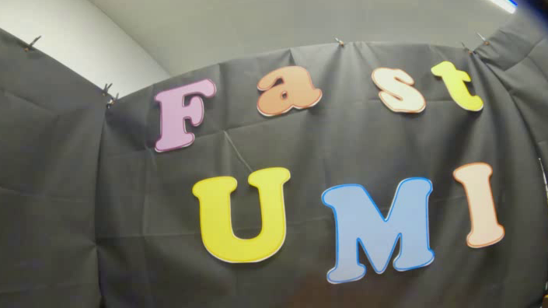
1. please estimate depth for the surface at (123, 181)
0.977 m
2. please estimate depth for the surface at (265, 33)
2.841 m
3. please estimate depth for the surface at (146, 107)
1.185 m
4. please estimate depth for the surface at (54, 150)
0.809 m
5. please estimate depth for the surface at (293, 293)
0.646 m
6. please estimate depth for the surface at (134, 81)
2.506 m
